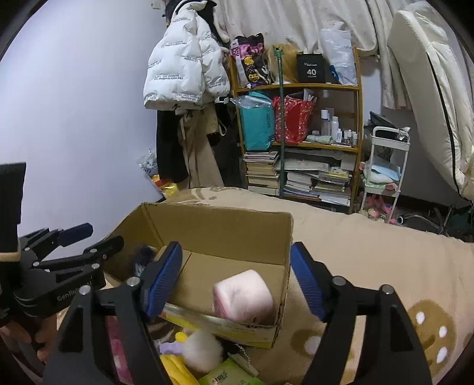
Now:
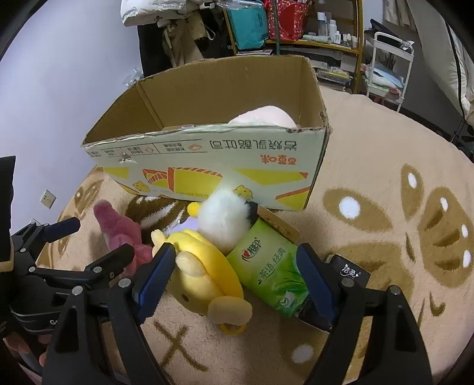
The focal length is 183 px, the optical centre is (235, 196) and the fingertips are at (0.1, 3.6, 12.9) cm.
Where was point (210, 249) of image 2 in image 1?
[188, 378]
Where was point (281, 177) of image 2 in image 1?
[248, 337]
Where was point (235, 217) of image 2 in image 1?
[210, 354]
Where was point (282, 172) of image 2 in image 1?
[248, 335]
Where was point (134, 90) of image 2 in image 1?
[139, 212]
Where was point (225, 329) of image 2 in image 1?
out of view
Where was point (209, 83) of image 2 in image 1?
[206, 224]
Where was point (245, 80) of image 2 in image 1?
[237, 229]
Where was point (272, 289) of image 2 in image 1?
out of view
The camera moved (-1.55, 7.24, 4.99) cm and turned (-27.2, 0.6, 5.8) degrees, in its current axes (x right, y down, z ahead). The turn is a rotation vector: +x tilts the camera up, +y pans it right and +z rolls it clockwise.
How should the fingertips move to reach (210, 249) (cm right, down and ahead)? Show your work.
Match in image 1: (188, 378)
Lens distortion: too large to triangulate
Depth by eye ≈ 11.3 cm
Right of the camera = (x − centre x) × depth ÷ focal length = (210 − 235) × 11.3 ÷ 183 = -1.5 cm
Down from the camera = (y − centre y) × depth ÷ focal length = (249 − 196) × 11.3 ÷ 183 = 3.3 cm
Offset = (right, down, depth) − fingertips = (-1.5, 3.3, 11.3) − (0.1, 3.6, 12.9) = (-1.6, -0.3, -1.6) cm
Between the fingers? yes
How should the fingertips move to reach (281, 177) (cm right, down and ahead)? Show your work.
Match in image 1: (248, 337)
Lens distortion: too large to triangulate
Depth by eye ≈ 13.9 cm
Right of the camera = (x − centre x) × depth ÷ focal length = (281 − 235) × 13.9 ÷ 183 = 3.5 cm
Down from the camera = (y − centre y) × depth ÷ focal length = (177 − 196) × 13.9 ÷ 183 = -1.4 cm
Offset = (right, down, depth) − fingertips = (3.5, -1.4, 13.9) − (0.1, 3.6, 12.9) = (3.4, -5.0, 1.0) cm
Between the fingers? no
